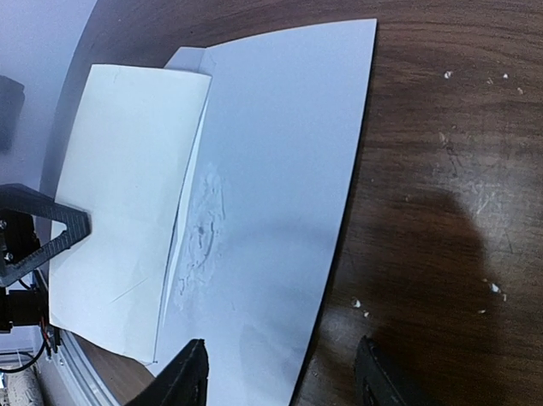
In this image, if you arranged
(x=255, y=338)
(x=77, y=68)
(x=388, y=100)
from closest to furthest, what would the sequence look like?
(x=388, y=100) < (x=255, y=338) < (x=77, y=68)

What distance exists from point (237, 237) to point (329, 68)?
0.09 meters

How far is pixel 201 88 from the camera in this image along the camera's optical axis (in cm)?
15.7

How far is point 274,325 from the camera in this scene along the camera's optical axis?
116 mm

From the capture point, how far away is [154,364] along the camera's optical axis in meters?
0.17

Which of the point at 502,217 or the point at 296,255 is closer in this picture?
the point at 502,217

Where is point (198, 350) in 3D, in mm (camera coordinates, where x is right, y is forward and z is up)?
(-24, 84, -48)

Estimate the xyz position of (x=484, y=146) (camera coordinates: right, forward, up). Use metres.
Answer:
(0.070, 0.077, 0.019)

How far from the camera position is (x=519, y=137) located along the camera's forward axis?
6.9 centimetres

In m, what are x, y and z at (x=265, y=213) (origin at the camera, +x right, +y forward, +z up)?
(-0.002, 0.125, -0.004)

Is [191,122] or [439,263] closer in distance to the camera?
[439,263]

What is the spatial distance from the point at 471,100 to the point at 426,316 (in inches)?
2.99

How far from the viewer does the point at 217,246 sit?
0.456 feet

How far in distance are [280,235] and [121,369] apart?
20.4cm

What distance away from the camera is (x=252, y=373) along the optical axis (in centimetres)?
12.0

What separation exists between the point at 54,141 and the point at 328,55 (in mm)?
517

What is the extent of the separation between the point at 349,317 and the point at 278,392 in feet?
0.17

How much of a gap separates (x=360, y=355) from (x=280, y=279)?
4.5 cm

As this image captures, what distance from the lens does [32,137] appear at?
447mm

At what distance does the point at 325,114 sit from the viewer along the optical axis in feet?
0.37

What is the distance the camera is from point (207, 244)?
5.62 inches

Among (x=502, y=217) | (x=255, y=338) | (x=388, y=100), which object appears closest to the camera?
(x=502, y=217)

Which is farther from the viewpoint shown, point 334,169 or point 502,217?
point 334,169
